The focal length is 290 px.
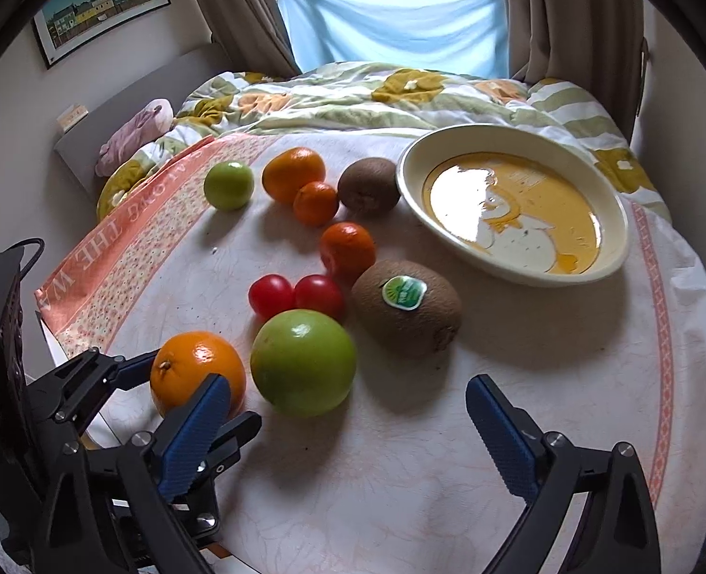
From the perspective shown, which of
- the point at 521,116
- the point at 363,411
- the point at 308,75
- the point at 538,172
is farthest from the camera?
the point at 308,75

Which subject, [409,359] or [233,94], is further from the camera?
[233,94]

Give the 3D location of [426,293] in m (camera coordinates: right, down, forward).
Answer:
(0.036, 0.003, 0.139)

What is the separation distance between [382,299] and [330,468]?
9.3 cm

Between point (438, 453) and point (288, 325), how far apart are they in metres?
0.099

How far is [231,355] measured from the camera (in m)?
0.146

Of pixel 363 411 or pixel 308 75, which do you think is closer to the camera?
pixel 363 411

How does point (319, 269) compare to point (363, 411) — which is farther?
point (319, 269)

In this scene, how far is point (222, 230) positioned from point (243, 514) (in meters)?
0.241

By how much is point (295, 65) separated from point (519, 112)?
4.106 feet

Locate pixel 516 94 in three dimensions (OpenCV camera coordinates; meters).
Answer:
(0.596, -0.707, 0.759)

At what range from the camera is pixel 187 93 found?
3.411ft

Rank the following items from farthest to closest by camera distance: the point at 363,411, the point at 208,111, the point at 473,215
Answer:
the point at 208,111 > the point at 473,215 > the point at 363,411

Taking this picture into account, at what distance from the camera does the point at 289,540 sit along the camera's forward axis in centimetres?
10.7

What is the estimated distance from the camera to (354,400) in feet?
0.494

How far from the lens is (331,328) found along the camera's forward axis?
133mm

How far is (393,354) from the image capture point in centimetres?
16.3

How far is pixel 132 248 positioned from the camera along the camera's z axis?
0.951 feet

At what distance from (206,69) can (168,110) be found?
0.511 metres

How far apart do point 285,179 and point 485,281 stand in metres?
0.176

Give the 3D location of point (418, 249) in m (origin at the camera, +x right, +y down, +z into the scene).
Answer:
(0.047, -0.027, 0.204)

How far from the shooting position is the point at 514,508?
3.85 inches

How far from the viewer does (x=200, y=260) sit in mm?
242
